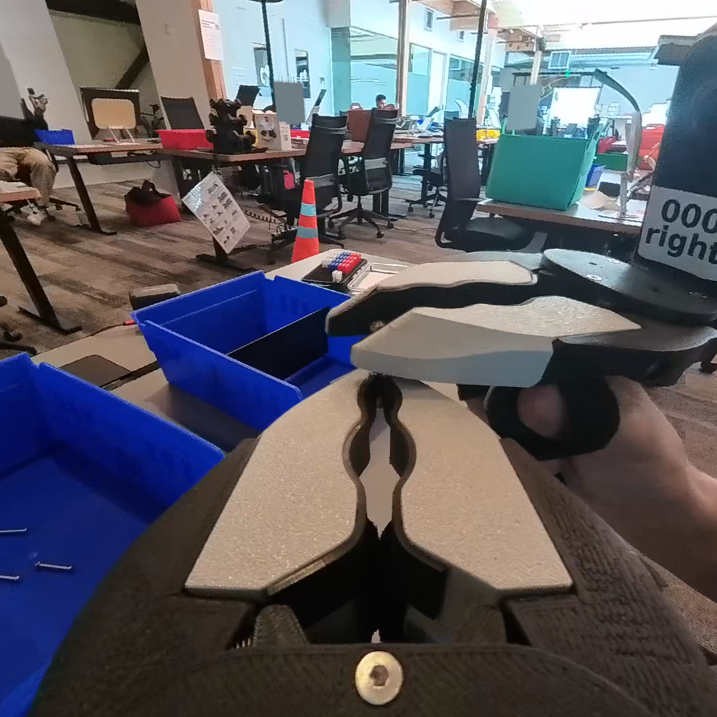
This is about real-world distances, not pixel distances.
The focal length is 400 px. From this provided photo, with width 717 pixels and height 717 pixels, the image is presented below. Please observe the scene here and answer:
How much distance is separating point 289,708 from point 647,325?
0.468 feet

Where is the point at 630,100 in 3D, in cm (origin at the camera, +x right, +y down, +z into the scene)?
(103.4, -95.8, 156.6)

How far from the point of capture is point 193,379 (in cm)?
50.5

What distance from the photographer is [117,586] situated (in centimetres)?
6.3

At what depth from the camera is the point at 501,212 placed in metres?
1.903

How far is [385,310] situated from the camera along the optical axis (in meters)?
0.132

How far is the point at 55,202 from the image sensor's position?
495.3cm

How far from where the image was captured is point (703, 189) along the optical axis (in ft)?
0.488

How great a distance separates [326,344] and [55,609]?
0.416 metres

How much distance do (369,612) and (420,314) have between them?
250 mm

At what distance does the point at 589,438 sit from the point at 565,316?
4.4 cm

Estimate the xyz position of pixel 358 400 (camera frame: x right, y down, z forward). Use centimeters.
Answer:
(0.0, 1.2, 10.9)

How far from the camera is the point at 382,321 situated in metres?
0.133

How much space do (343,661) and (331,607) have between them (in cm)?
2.2

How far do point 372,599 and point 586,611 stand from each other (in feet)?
0.857

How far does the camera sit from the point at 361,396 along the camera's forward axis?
11.1 centimetres

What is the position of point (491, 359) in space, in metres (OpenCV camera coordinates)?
(0.037, 0.001, 0.109)

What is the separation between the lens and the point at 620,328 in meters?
0.121
